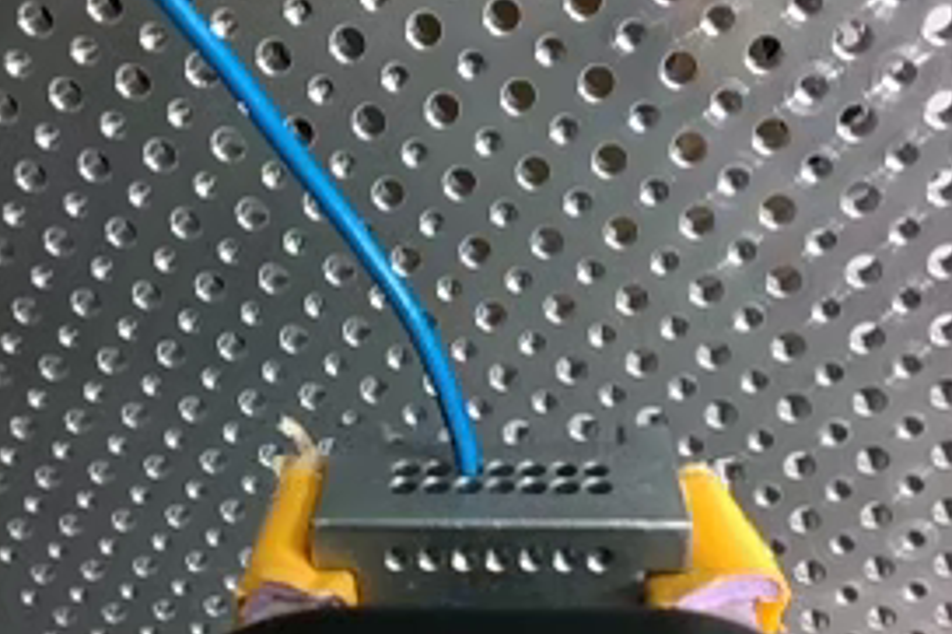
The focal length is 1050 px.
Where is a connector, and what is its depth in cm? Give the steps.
Position in the image: (502, 534)
Opposite edges: (316, 529), (687, 518)
Size in pixels = sqrt((687 - 316)^2 + (529 - 518)^2) = 371 px
Real size ≈ 4.3 cm
Distance from the camera = focal length * real size / size in pixels = 1050 * 4.3 / 371 = 12.2 cm
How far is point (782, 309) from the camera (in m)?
0.284
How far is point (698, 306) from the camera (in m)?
0.287
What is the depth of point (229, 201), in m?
0.291
